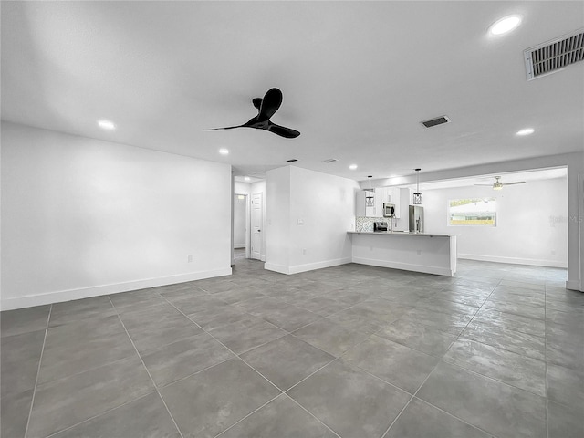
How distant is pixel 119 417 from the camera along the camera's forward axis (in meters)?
1.51

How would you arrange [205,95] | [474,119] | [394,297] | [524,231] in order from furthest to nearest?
[524,231]
[394,297]
[474,119]
[205,95]

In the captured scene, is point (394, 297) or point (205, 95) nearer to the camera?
point (205, 95)

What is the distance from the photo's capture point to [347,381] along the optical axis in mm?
1857

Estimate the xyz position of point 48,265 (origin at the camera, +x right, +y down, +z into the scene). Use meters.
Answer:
(-3.78, 0.73, 3.65)

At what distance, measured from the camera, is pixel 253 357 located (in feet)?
7.23

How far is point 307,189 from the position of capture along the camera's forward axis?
20.9ft

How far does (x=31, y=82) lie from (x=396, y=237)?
24.7 feet

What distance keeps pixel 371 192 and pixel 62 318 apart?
302 inches

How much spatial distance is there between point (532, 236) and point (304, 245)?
7524mm

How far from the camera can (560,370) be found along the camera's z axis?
79.4 inches

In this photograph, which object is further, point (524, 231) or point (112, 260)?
point (524, 231)

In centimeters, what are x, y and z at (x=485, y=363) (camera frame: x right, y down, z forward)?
(175, 130, 212)

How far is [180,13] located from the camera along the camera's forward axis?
63.0 inches

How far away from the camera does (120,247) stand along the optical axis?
427 cm

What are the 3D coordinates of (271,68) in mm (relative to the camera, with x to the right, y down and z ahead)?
(-188, -1377, 2152)

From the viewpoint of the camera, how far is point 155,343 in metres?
2.46

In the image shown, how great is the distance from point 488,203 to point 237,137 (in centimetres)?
924

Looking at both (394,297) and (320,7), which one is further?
(394,297)

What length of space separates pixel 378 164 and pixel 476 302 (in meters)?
3.43

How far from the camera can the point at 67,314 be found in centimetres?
323

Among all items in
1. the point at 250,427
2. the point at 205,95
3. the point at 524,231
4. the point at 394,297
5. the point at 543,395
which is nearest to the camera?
the point at 250,427

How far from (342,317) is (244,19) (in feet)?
10.8
